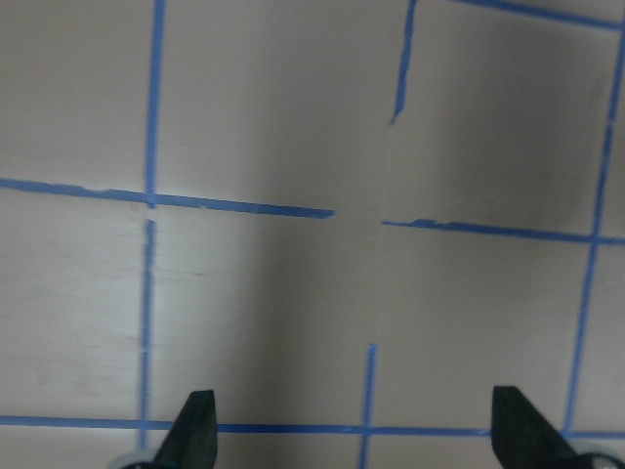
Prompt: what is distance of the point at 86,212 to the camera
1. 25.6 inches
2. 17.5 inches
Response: 2

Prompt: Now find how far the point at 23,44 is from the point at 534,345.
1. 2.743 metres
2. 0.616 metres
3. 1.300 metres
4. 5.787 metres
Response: 2

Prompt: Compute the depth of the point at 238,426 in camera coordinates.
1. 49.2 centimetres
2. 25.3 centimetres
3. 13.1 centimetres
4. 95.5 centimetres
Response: 1

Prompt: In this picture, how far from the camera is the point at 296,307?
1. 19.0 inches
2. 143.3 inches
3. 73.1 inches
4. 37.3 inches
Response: 1

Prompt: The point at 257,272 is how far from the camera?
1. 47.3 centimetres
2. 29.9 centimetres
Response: 1

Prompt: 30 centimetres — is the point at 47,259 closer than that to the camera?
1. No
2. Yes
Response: 1

